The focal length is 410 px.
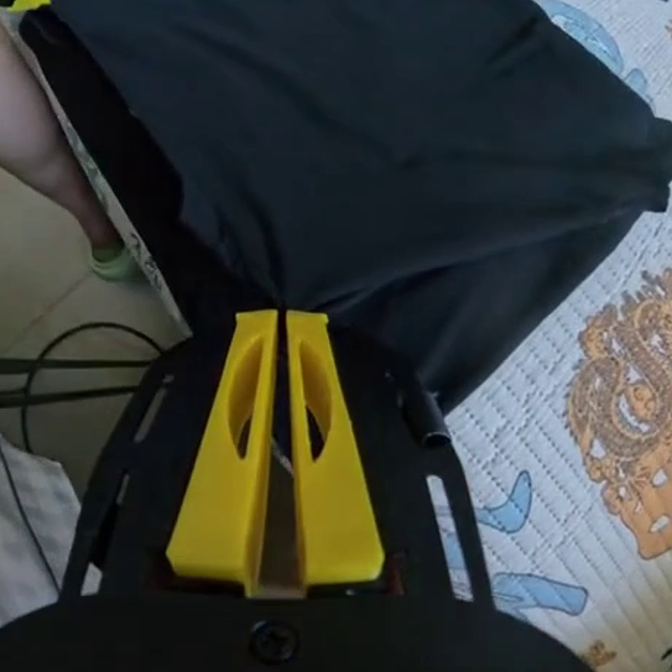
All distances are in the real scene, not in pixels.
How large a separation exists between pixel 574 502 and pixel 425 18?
31.6 centimetres

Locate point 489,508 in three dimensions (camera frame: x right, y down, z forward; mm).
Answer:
(84, 92, 204)

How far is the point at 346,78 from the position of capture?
0.740 feet

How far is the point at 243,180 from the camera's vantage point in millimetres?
219

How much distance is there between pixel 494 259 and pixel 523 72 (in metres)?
0.135

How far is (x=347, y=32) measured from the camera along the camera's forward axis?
229 mm

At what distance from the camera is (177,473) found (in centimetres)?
6.9

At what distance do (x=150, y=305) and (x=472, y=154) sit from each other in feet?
2.100

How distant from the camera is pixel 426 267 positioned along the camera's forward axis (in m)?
0.209

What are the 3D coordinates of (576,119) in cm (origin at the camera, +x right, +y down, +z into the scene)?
(15.9, -13.5, 22.1)

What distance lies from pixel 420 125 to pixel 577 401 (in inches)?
7.13

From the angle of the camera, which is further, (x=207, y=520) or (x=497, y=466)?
(x=497, y=466)

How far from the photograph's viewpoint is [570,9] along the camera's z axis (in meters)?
0.241

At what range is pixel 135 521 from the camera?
0.060 metres

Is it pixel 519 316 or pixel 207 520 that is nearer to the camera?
pixel 207 520

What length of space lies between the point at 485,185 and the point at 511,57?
10.5 centimetres

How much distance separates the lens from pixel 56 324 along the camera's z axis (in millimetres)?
682

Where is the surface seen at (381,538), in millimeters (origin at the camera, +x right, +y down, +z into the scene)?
(8, 34, 64)

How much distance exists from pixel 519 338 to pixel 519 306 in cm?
1.7

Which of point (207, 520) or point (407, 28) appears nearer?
point (207, 520)

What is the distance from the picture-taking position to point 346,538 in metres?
0.064
